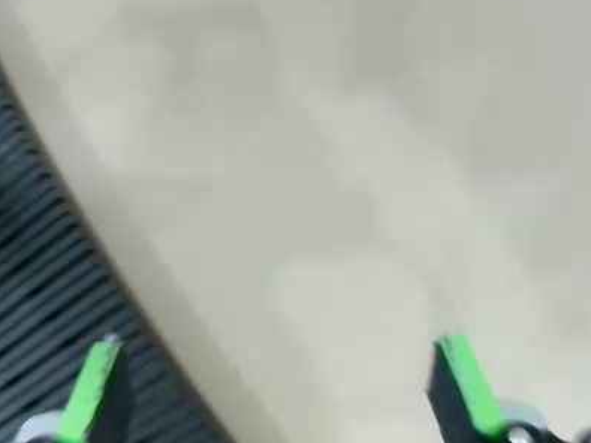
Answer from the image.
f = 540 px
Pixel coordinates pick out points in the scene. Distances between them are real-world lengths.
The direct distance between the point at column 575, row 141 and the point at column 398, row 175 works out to 11 cm.
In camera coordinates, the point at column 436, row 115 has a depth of 29 cm.
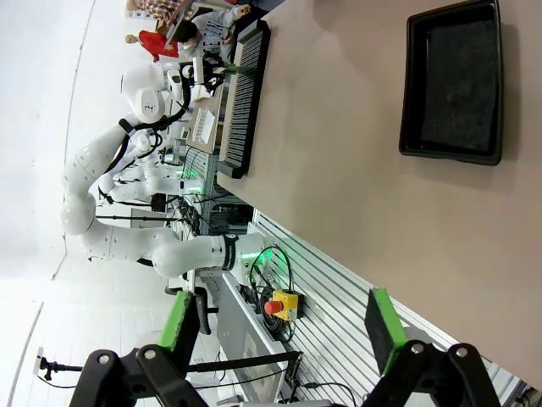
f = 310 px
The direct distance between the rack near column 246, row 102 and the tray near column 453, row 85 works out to 67 cm.
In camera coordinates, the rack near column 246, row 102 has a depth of 87 cm.
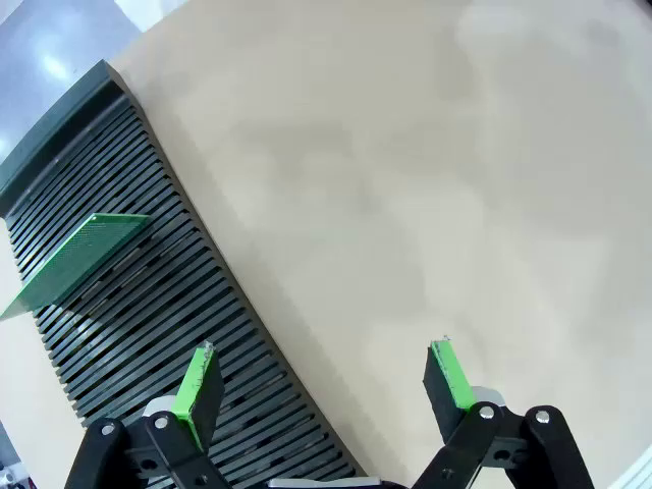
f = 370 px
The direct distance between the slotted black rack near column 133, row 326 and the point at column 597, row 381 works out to 35 cm.
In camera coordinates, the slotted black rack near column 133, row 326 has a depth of 23 cm.
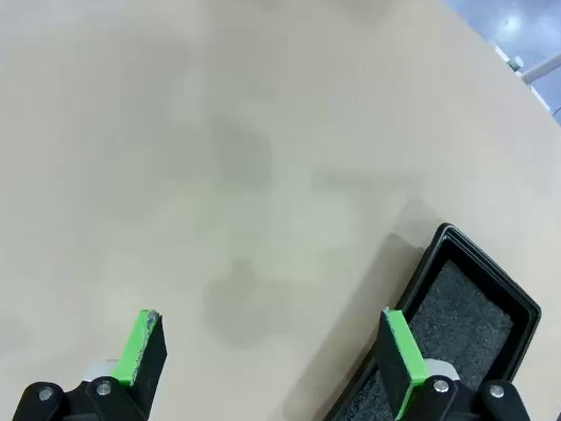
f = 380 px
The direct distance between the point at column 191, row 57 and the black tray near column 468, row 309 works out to 28 cm.
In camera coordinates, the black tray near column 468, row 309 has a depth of 27 cm.
